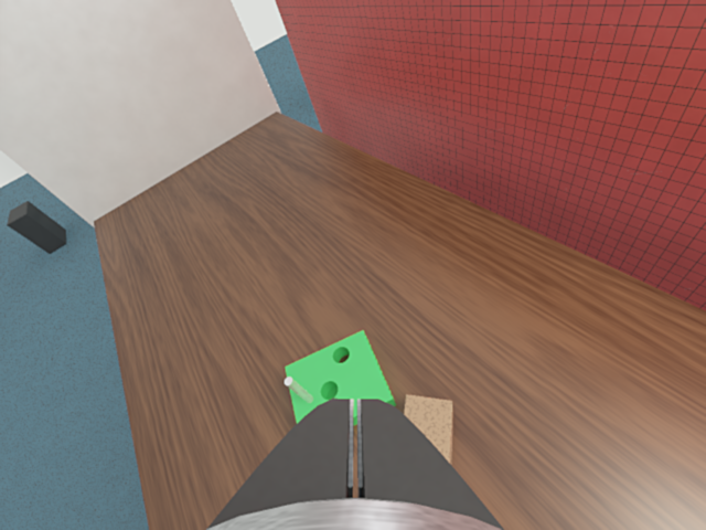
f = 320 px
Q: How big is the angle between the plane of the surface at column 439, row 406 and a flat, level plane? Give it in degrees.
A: 0 degrees.
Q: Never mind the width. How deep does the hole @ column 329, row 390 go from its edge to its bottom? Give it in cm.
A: 2.3 centimeters.
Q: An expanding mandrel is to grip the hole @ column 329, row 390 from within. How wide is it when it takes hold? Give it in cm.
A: 2.3 centimeters.
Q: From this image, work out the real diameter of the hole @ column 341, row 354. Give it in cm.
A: 2.3 centimeters.
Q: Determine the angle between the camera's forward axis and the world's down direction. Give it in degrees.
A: 42 degrees.
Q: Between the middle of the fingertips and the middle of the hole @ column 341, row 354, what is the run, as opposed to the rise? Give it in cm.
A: 18.3 centimeters.
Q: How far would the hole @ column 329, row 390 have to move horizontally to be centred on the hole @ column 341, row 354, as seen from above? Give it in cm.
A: 4.6 centimeters.
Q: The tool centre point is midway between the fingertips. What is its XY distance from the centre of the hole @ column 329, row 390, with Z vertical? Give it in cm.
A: 15.7 centimeters.
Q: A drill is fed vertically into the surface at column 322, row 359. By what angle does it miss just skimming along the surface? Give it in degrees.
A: 90 degrees.
